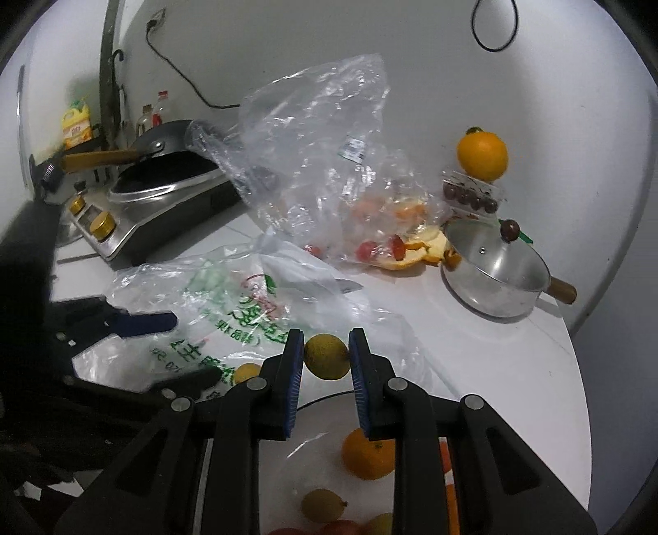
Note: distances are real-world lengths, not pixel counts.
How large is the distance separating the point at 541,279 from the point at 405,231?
0.213m

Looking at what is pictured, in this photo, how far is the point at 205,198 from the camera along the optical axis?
36.7 centimetres

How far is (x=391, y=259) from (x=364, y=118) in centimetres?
18.2

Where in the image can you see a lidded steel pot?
(498,272)

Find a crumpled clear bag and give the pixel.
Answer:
[320, 165]

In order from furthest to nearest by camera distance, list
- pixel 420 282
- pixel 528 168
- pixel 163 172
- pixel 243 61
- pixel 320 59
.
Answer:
pixel 243 61 → pixel 320 59 → pixel 528 168 → pixel 163 172 → pixel 420 282

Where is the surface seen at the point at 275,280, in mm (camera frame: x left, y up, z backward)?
(48, -11, -242)

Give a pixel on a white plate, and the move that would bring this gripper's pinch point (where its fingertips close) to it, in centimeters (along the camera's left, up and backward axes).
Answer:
(318, 405), offset (0.6, -5.5, -2.4)

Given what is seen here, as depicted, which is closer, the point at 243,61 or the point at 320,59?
the point at 320,59

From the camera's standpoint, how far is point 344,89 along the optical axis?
0.244 metres

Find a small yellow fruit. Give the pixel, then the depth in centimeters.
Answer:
[326,356], 11.2 centimeters

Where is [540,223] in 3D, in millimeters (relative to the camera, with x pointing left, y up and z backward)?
(-515, 109, -433)

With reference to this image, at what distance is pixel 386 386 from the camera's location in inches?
2.95

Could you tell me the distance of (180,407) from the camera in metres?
0.061

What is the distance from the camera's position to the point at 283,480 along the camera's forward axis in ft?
0.407

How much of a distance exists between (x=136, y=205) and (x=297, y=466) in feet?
1.263

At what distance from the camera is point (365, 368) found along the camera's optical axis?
0.085 m

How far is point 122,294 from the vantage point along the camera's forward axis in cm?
21.0

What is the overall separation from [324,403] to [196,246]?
0.311 meters

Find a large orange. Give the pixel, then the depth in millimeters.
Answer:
[483, 155], 326 millimeters

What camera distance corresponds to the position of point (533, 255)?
0.268 metres

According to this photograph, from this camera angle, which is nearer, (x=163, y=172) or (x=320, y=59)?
(x=163, y=172)

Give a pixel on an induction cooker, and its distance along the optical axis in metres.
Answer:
[136, 230], 0.250 metres
